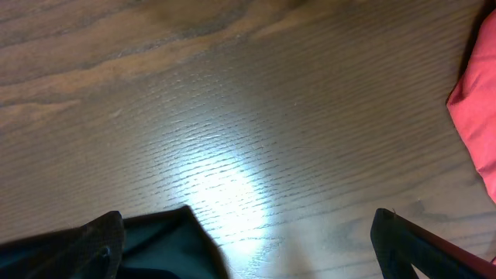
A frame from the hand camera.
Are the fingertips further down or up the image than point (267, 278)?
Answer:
up
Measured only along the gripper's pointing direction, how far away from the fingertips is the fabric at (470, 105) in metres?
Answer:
0.118 meters
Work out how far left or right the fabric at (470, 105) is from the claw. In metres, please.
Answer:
right 0.176 meters
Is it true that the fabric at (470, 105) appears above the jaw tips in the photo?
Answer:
yes
